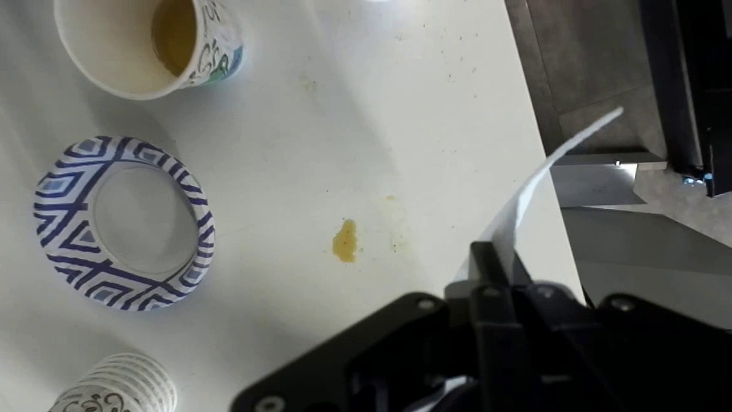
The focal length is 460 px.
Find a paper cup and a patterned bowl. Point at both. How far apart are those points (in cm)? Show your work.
Paper cup: pixel (105, 26), depth ≈ 29.9 cm
Patterned bowl: pixel (133, 285), depth ≈ 41.7 cm
Gap in the image plane ≈ 18.8 cm
Depth gap = 41.7 − 29.9 = 11.8 cm
Total distance = √(gap in the image plane² + depth gap²) = √(18.8² + 11.8²) = 22.2 cm
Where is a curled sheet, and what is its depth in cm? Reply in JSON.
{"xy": [498, 233], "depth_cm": 16.4}
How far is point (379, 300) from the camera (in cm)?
43.8
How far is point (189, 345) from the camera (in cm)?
45.7
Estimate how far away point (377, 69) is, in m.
0.38
